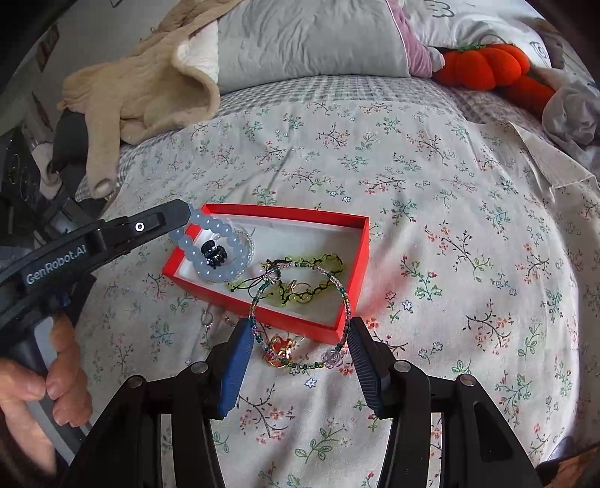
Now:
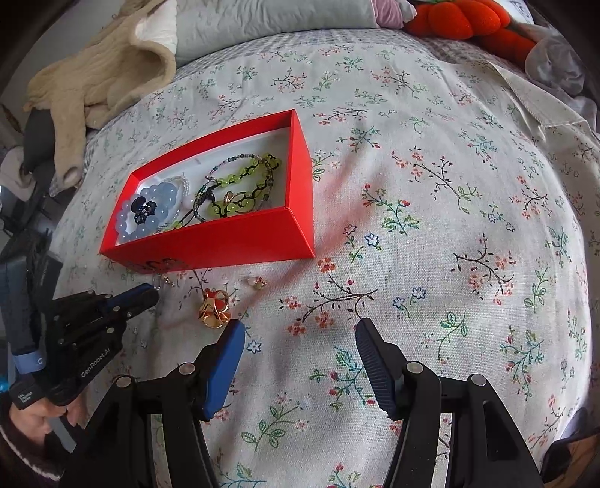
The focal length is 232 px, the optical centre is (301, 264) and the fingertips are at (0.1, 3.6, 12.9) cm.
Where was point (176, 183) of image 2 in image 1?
[242, 238]
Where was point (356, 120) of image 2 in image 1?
[397, 191]
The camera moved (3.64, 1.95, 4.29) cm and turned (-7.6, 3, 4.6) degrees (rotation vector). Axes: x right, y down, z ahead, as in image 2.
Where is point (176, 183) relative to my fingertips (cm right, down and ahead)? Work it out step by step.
Same point in image 1: (242, 238)
Lens distortion: too large to triangulate
Depth by eye ≈ 17.2 cm
Right of the camera ≈ -10.8 cm
Down from the camera ≈ -7.1 cm
From the fingertips = (right, down, depth) - fingertips = (-10.8, -7.1, 17.2) - (0.1, 3.6, 12.9) = (-10.9, -10.7, 4.3) cm
Would closing now pinch that exact spot? no
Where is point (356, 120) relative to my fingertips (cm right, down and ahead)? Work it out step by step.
Same point in image 1: (397, 191)
Lens distortion: too large to triangulate
Depth by eye ≈ 20.1 cm
Right of the camera ≈ 5.8 cm
Down from the camera ≈ -14.9 cm
From the fingertips = (right, down, depth) - fingertips = (5.8, -14.9, 20.1) - (0.1, 3.6, 12.9) = (5.7, -18.5, 7.2) cm
Would closing now pinch that exact spot? no
